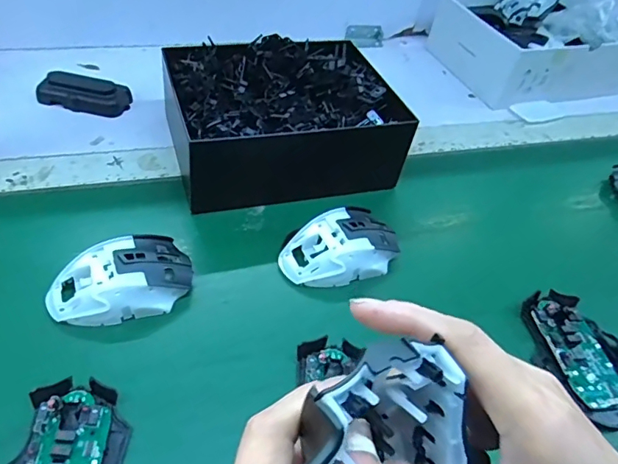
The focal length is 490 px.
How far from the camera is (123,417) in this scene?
0.329 metres

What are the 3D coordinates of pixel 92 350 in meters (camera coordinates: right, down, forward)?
(-0.164, 0.090, 0.359)

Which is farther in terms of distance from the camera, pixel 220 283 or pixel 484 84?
pixel 484 84

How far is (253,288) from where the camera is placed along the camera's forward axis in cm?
42.7

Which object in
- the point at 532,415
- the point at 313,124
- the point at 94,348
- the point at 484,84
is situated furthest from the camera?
the point at 484,84

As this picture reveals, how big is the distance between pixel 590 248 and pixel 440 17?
0.410 m

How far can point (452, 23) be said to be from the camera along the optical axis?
74.7 cm

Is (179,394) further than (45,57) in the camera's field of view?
No

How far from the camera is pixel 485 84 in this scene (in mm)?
715

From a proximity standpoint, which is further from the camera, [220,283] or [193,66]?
[193,66]

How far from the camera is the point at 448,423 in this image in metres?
0.184

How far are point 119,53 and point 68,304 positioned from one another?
44.5 centimetres

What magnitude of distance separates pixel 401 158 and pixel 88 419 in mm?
381

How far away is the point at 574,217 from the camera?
2.036 ft

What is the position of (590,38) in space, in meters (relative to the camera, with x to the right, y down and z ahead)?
(0.415, -0.286, 0.765)

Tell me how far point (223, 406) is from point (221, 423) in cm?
1.2

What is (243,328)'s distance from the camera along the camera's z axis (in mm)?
400

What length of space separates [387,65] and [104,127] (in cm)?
46.4

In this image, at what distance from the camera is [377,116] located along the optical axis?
502 millimetres

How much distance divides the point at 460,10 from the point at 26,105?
0.603 meters

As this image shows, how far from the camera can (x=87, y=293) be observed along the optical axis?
0.368 meters

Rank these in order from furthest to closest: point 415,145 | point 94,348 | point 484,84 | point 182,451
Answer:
point 484,84 → point 415,145 → point 94,348 → point 182,451

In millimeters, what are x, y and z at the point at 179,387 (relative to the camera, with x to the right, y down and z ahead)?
(-95, 114, 352)
